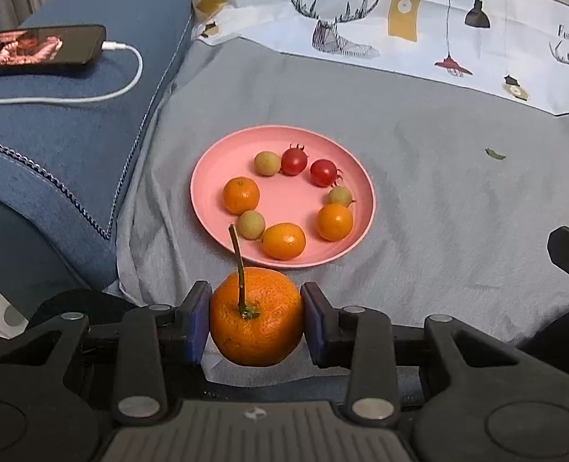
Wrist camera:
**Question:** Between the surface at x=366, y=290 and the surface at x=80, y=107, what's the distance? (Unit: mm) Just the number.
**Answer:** 324

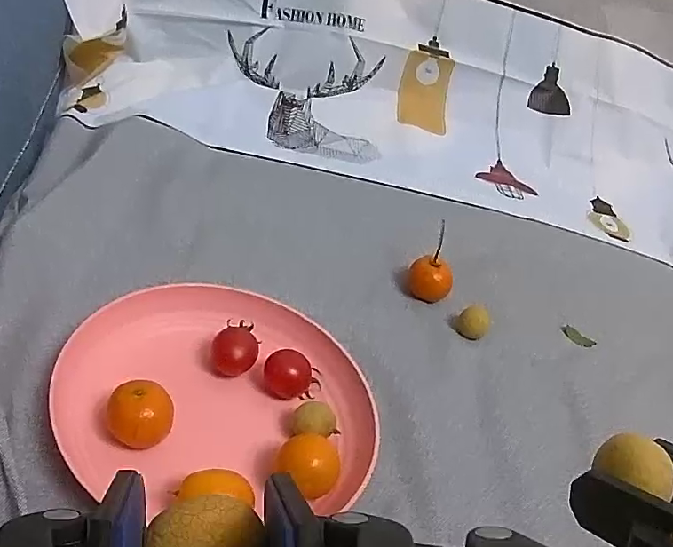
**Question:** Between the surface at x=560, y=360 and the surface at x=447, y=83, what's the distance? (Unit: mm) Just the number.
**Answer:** 397

